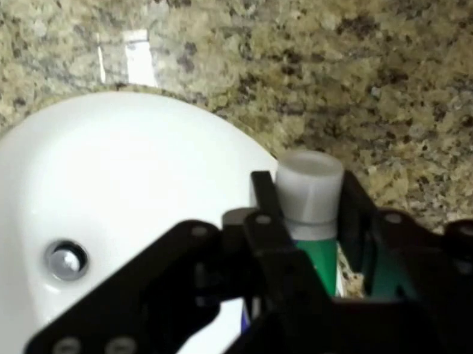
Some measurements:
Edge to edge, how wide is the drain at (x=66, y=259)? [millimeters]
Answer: Something like 34 millimeters.
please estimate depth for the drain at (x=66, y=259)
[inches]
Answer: About 13.5 inches.
